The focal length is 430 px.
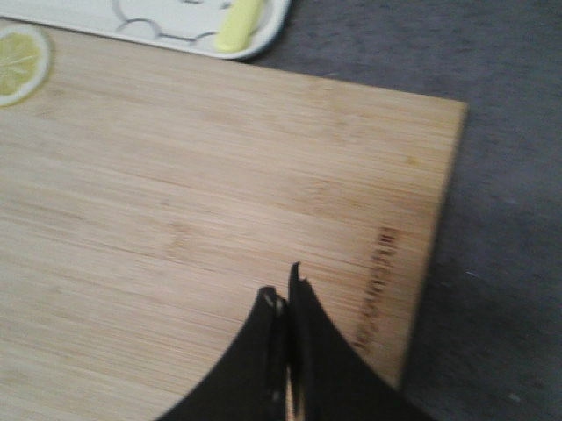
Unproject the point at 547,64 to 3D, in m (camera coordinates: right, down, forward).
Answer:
(0.172, -0.087, 0.279)

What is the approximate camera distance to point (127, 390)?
24.2 centimetres

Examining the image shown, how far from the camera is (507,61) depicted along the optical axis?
0.924 feet

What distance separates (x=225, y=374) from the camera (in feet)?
0.242

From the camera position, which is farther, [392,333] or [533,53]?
[533,53]

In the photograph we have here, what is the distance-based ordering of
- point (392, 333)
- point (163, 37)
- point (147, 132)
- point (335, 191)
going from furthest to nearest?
1. point (163, 37)
2. point (147, 132)
3. point (335, 191)
4. point (392, 333)

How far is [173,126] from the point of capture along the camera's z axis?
0.275m

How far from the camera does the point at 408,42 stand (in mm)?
290

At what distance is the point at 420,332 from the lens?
249mm

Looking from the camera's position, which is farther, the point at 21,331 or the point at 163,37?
the point at 163,37

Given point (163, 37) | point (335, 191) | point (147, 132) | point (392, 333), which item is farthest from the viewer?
point (163, 37)

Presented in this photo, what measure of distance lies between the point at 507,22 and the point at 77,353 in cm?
33.7

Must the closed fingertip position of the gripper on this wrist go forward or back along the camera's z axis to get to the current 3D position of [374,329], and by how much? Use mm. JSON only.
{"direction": "forward", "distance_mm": 120}

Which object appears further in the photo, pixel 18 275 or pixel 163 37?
pixel 163 37

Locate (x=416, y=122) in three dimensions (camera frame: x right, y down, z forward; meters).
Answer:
(0.083, -0.047, 0.260)

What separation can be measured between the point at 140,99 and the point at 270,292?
21.3cm

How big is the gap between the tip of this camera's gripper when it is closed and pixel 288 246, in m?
0.134

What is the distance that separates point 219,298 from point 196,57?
6.12 inches

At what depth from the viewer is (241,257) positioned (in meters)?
0.252

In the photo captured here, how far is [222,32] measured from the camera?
0.294 m

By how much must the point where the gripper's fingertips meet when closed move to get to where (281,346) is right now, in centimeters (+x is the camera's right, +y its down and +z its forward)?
(-0.2, -0.2, -2.7)

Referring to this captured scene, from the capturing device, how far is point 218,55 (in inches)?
11.22

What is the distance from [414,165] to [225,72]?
0.132m

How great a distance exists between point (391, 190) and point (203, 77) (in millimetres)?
139

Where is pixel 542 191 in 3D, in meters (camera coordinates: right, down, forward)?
(0.158, -0.005, 0.262)

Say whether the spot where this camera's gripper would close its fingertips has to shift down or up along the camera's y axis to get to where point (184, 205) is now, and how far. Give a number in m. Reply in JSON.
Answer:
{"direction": "up", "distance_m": 0.029}

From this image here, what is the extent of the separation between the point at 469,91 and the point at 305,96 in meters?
0.106
